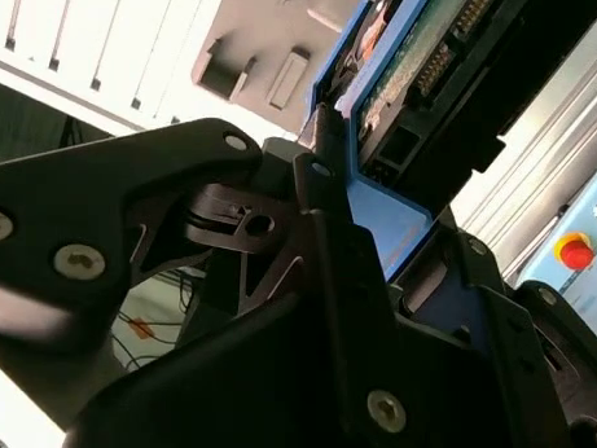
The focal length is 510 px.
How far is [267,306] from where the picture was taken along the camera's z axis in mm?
83

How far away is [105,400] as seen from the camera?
0.197ft

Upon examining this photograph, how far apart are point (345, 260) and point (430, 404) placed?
0.026 meters

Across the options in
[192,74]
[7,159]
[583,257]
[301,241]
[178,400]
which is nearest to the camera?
[178,400]

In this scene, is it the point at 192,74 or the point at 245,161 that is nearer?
the point at 245,161

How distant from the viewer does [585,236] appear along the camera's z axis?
1.609 ft

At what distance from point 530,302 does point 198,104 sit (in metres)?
0.425

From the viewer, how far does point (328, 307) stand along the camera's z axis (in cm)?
7.8

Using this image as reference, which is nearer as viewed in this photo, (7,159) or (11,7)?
(11,7)

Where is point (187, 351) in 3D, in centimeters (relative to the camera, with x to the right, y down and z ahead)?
(-1.5, 1.7, 6.9)

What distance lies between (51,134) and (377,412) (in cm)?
157.0

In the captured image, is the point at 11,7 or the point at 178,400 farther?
the point at 11,7

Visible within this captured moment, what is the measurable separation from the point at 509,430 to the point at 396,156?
7.4 cm

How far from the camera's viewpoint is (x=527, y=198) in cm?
51.9

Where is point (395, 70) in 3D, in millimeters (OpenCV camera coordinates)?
(27, -42, 138)

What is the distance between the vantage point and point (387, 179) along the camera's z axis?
134 millimetres

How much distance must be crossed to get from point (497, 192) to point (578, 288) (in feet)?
0.457

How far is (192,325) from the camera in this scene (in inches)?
53.29

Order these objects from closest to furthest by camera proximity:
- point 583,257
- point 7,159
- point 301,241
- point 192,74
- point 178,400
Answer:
point 178,400 < point 301,241 < point 192,74 < point 583,257 < point 7,159

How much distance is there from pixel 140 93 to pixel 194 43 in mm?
76

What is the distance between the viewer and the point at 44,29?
0.464 metres

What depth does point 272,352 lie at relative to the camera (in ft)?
0.243

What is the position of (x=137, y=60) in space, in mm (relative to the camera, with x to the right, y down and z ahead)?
(-147, -150, 473)
